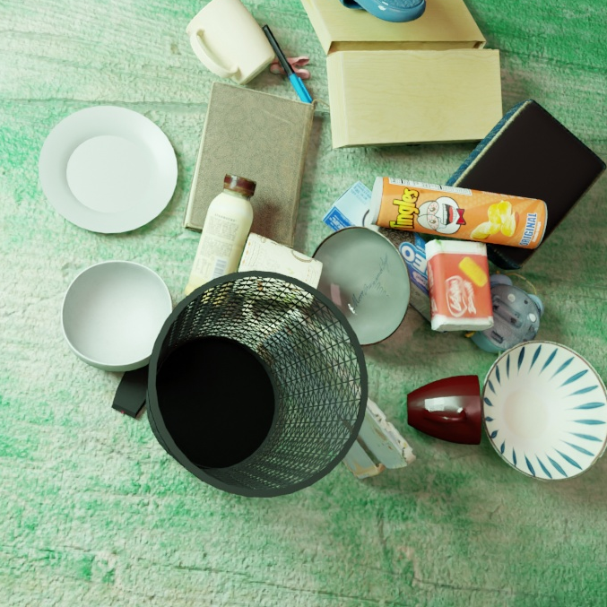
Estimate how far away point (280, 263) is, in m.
0.992
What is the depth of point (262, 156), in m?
1.076
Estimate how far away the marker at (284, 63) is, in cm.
112.2
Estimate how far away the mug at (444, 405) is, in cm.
102.5
